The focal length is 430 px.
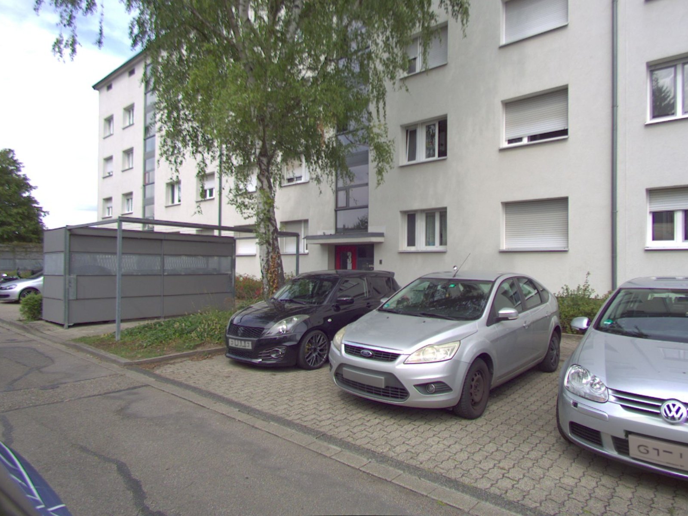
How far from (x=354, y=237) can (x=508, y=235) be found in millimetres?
4868

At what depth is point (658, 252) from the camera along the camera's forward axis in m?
9.17

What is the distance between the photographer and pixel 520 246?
1149 cm

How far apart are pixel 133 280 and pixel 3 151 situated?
2279 cm

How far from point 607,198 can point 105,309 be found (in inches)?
486

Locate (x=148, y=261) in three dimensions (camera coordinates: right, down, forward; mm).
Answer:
(-5125, 88, 11545)

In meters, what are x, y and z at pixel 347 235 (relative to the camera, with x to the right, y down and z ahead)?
(0.12, -0.72, 14.40)

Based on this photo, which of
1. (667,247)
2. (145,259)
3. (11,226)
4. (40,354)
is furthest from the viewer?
(11,226)

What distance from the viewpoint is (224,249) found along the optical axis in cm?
1316

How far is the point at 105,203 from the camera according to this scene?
31332 millimetres

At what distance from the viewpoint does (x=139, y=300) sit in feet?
37.1

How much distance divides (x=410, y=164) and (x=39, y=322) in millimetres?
11092

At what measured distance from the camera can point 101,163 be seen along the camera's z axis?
31.5 metres

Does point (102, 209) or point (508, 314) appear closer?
point (508, 314)

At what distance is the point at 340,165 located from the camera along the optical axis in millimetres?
12349

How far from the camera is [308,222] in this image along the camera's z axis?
1674 centimetres

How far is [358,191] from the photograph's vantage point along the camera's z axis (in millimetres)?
17462

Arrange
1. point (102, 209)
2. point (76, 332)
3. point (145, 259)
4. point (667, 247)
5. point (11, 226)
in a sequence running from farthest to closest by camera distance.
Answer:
1. point (102, 209)
2. point (11, 226)
3. point (145, 259)
4. point (76, 332)
5. point (667, 247)

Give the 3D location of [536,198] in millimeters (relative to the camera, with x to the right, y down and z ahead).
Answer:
(5023, -1512, 10968)

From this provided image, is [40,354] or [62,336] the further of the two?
[62,336]

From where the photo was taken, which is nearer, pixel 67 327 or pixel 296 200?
pixel 67 327

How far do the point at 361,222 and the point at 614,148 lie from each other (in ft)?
31.7

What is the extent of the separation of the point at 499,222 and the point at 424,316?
760 centimetres
